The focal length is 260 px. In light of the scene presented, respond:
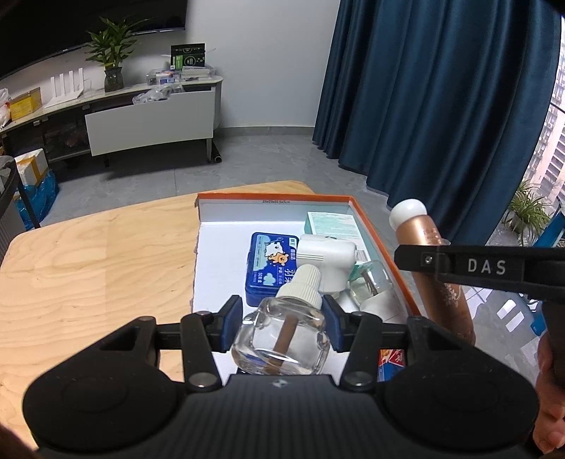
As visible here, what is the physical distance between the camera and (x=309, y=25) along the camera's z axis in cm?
123.4

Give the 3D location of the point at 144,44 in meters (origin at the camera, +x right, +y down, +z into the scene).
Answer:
(-0.785, -1.117, 1.022)

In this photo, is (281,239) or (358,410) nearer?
(358,410)

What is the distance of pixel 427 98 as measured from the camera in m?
0.882

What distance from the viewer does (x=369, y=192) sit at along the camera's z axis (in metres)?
1.335

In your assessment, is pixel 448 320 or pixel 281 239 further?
pixel 281 239

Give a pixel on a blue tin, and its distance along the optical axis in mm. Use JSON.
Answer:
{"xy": [263, 268], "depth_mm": 278}

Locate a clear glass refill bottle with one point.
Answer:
(283, 343)

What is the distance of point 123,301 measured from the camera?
26.0cm

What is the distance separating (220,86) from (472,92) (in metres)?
1.178

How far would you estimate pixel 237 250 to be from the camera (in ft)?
1.116

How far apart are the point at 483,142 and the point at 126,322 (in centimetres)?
115.4

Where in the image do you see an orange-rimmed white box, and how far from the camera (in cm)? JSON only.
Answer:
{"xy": [369, 229], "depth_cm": 34.6}

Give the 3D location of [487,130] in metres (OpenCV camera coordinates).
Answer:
(0.769, -0.418, 0.701)

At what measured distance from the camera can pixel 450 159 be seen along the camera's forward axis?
91.8cm

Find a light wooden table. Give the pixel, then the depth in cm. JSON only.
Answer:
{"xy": [95, 268], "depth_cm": 28.4}

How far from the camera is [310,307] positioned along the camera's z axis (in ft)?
0.436

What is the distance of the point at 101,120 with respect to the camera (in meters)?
0.866

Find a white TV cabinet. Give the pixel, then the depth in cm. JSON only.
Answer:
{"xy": [148, 120], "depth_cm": 97.6}

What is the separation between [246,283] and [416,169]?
109.1 cm

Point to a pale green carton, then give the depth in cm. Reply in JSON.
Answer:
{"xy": [332, 221], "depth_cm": 36.1}

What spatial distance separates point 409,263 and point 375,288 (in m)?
0.104

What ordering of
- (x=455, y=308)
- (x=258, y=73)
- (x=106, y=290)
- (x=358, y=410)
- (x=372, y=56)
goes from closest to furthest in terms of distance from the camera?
(x=358, y=410) → (x=455, y=308) → (x=106, y=290) → (x=372, y=56) → (x=258, y=73)
